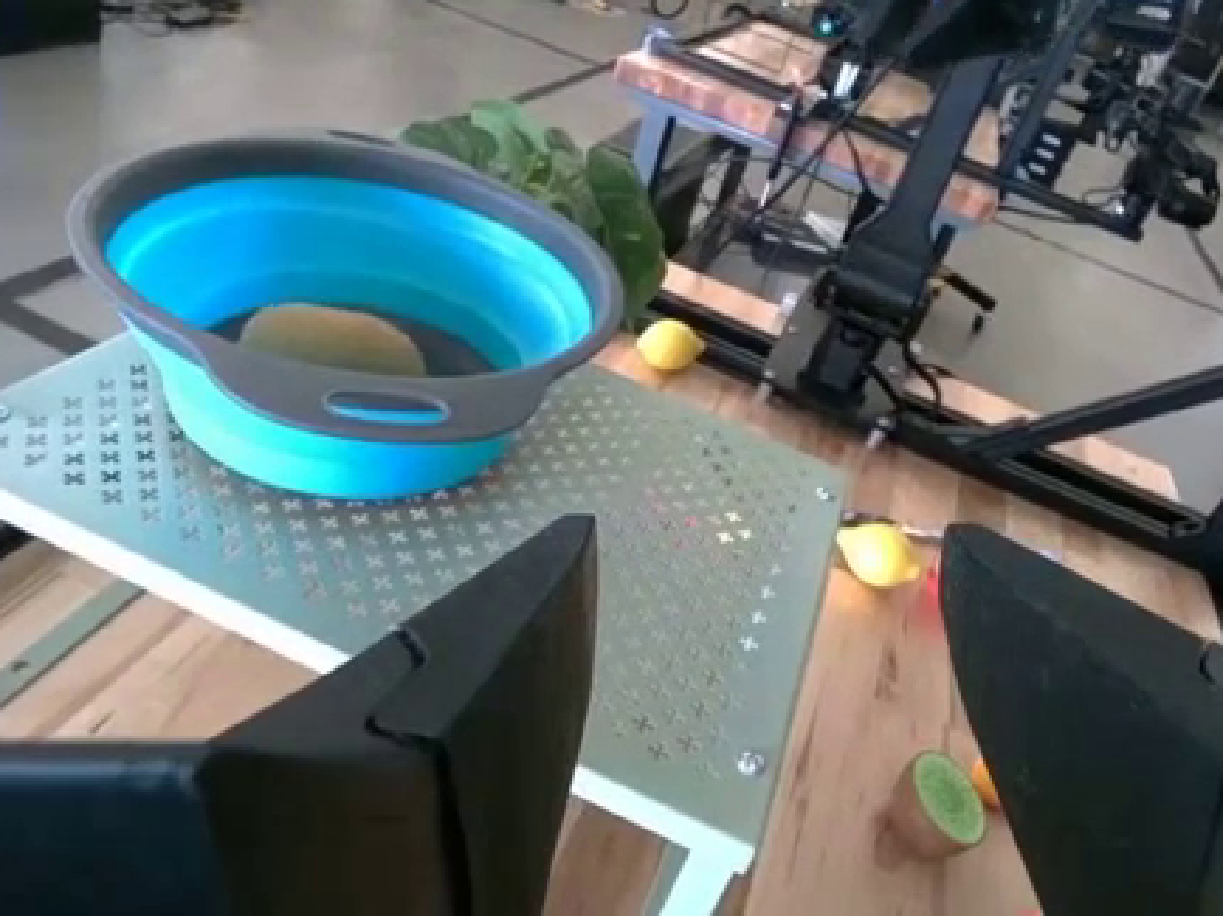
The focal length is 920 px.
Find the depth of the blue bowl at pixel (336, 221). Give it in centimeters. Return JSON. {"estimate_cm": 42.0}
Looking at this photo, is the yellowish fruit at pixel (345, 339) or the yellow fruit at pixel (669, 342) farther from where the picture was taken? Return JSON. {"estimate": "yellow fruit"}
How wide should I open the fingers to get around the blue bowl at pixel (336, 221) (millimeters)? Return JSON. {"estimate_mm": 168}
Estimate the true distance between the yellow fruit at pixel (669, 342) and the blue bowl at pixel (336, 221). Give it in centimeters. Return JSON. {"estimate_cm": 38.9}
